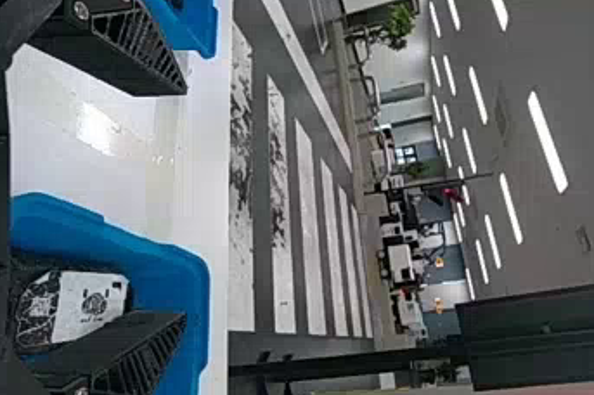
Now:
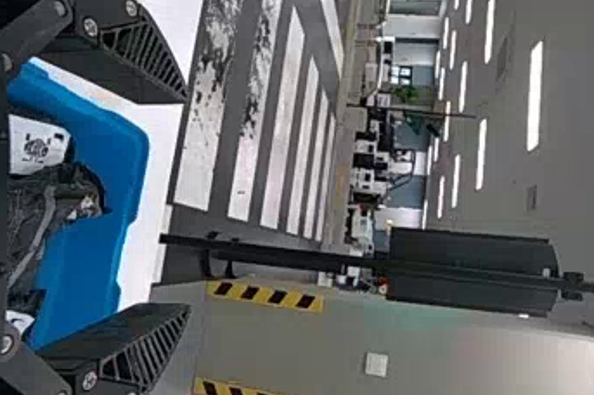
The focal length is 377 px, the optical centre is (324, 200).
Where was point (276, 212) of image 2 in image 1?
[321, 316]
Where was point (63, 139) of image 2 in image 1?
[121, 287]
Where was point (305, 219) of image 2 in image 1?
[352, 316]
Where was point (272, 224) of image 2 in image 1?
[321, 330]
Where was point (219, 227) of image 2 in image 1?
[268, 347]
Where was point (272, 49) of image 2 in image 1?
[285, 160]
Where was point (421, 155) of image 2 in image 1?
[448, 224]
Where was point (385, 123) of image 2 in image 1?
[404, 202]
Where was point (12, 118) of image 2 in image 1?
[66, 274]
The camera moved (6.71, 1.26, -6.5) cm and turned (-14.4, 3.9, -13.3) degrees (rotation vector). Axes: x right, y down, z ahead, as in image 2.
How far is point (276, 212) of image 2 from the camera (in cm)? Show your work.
In image 1: (321, 316)
Lens distortion: small
With the camera's turn undone = (321, 316) rotated by (14.4, -3.9, 13.3) degrees = (281, 212)
Parallax in x = 281 − 276 = 5 px, too small to triangulate
Estimated depth ≈ 384.4 cm
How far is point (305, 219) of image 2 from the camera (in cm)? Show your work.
In image 1: (352, 316)
Lens distortion: small
With the camera's turn undone = (352, 316) rotated by (14.4, -3.9, 13.3) degrees = (310, 219)
Parallax in x = 310 − 305 = 5 px, too small to triangulate
Estimated depth ≈ 519.6 cm
